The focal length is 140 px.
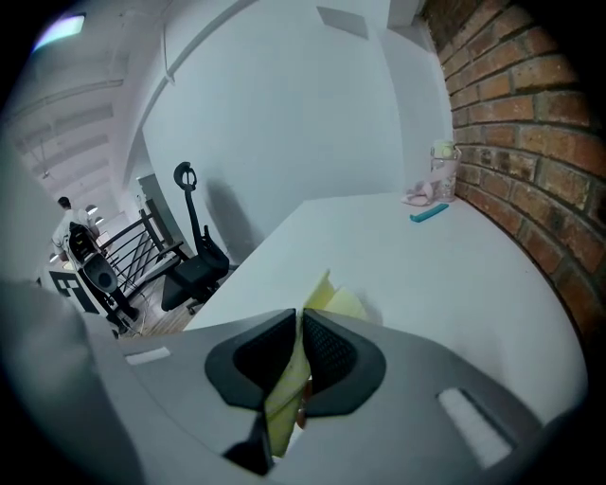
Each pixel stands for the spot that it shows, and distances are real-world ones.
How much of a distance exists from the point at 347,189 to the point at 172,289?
124.2 centimetres

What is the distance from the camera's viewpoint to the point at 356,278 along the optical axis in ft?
0.643

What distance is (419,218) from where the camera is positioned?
274 millimetres

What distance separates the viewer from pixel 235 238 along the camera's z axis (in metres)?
1.256

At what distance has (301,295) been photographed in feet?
0.643

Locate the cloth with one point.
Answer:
(338, 304)

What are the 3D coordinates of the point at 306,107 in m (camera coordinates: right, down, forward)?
(0.023, -0.625, 0.539)

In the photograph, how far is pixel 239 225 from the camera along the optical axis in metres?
1.145

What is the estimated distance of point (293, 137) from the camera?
0.643 m

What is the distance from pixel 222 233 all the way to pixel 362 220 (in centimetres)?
132.4

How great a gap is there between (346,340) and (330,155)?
724mm

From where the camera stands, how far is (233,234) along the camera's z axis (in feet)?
4.060

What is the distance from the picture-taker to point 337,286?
193mm

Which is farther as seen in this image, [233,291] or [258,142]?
[258,142]

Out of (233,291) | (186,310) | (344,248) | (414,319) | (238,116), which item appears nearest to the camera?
(414,319)

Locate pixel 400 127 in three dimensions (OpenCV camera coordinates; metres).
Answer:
(0.352, -0.398, 0.371)

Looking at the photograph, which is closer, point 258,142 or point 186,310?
point 258,142

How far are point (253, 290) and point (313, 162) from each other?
2.177 feet
